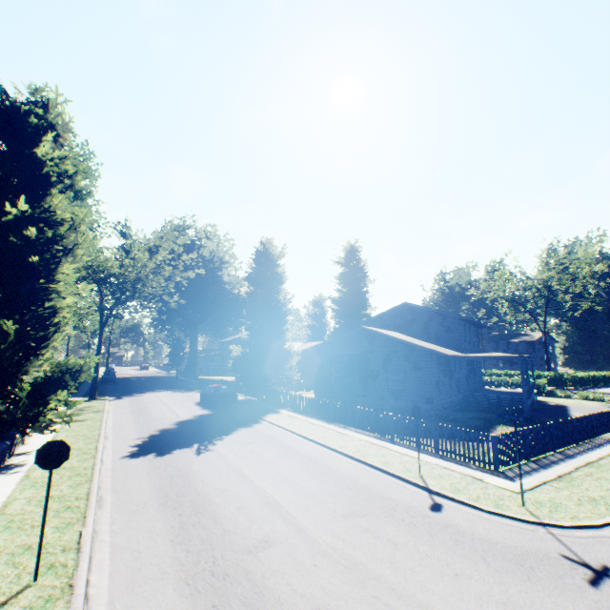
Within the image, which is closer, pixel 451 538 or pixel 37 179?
pixel 451 538

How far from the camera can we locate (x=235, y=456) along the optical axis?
1259 centimetres

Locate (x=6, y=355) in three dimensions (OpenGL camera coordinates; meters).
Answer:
(-10.62, -1.81, -10.84)

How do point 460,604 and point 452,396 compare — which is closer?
point 460,604

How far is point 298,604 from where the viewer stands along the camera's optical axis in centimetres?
502

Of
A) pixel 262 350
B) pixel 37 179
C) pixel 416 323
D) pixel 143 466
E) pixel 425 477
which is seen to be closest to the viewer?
pixel 425 477

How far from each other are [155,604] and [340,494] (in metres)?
5.51

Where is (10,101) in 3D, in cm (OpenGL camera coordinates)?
(-1316, 908, -1361)

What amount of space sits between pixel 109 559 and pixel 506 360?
84.7 meters

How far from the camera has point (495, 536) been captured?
705 centimetres

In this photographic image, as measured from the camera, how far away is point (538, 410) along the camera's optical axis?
25531mm

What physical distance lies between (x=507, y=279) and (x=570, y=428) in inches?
1649

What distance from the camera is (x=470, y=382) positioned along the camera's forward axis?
102 ft

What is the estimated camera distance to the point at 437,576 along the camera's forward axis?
18.8ft

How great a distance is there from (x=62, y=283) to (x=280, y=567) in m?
14.1

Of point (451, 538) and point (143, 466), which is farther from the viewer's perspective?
point (143, 466)

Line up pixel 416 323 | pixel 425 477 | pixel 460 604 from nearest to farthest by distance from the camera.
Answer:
pixel 460 604 < pixel 425 477 < pixel 416 323

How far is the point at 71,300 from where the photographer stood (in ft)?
43.1

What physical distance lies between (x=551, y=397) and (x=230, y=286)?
50.4 m

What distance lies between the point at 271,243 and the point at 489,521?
28.0m

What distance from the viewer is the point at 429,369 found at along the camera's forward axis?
2141cm

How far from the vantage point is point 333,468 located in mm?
11352

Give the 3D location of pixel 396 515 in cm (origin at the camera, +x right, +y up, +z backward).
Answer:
(239, -551, -800)
